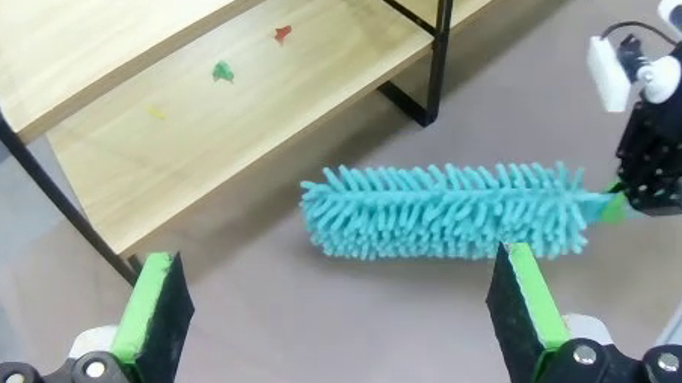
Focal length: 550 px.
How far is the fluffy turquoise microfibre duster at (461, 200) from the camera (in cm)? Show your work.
Actual size ≈ 8.6 cm
Edge pixels: (461, 167), (463, 256)
Apparent size = √((463 - 461)² + (256 - 167)²) = 89 px
Depth = focal length · actual size / apparent size = 550 · 8.6 / 89 = 53.1 cm
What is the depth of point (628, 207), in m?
0.459
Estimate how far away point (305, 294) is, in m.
0.582
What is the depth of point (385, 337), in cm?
54.9
